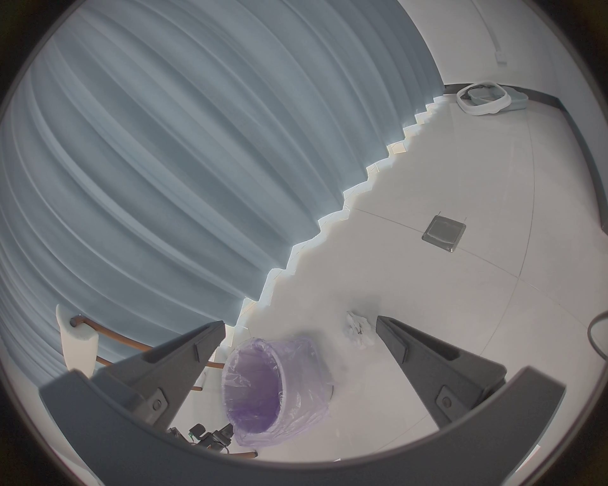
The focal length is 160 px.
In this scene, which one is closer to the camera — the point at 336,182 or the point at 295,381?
the point at 295,381

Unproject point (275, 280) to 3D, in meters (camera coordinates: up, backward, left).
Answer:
(-0.192, -0.839, 0.146)

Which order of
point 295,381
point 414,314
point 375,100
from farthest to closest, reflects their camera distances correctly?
point 375,100 → point 414,314 → point 295,381

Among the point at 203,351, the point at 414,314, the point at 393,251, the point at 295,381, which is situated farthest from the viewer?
the point at 393,251

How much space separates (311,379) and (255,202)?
635mm

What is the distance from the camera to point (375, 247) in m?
0.585

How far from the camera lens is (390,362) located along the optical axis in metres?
0.342

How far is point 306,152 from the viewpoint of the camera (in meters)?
0.602

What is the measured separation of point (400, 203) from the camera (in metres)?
0.619

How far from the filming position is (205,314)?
65.7cm

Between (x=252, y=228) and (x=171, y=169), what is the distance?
0.379 meters

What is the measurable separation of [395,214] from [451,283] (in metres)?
0.340

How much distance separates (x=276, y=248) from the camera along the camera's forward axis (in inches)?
29.68

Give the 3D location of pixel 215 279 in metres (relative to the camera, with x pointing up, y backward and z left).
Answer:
(-0.149, -0.624, 0.369)

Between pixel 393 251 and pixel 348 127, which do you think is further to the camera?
pixel 348 127

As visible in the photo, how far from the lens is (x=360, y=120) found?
0.656 metres

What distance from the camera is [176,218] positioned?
0.526 metres

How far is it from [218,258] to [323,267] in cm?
45.0

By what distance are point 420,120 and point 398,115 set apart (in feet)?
0.887

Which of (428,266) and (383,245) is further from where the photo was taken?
(383,245)

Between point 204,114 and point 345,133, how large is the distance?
58.4cm

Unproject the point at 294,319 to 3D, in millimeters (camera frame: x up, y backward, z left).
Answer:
(-307, -624, 38)

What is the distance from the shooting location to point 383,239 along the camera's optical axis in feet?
1.910
